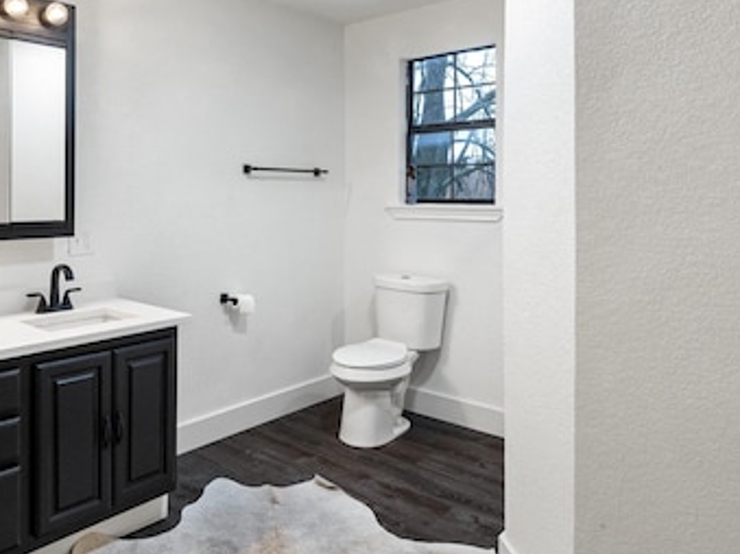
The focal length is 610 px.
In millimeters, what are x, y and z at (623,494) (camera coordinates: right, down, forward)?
(613, 540, 1806)

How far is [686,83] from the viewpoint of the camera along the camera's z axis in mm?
1627

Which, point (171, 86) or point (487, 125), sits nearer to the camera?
point (171, 86)

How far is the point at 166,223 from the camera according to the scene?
2.87 meters

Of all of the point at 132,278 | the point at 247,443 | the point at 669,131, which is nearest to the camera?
the point at 669,131

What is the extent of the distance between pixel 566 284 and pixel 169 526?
1712 mm

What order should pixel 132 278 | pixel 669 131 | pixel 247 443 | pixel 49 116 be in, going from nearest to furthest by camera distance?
pixel 669 131, pixel 49 116, pixel 132 278, pixel 247 443

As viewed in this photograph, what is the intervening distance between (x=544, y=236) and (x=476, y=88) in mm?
1897

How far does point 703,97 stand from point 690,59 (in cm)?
10

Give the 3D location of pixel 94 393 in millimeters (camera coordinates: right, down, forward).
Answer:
(-975, 414, 2072)

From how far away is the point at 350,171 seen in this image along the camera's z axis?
13.1 feet

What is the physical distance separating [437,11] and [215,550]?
2.96 metres

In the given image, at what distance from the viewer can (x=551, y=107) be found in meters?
1.85

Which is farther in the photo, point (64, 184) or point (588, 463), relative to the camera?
point (64, 184)

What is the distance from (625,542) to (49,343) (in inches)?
68.5

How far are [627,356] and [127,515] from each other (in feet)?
5.90

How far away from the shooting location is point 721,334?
65.8 inches

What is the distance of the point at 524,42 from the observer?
1988 mm

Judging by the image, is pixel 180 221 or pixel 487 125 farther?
pixel 487 125

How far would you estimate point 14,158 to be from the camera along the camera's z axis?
7.08ft

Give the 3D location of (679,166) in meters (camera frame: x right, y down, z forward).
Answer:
(0.72, -0.28, 1.66)

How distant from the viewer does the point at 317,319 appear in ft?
12.8

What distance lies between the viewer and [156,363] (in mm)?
2298
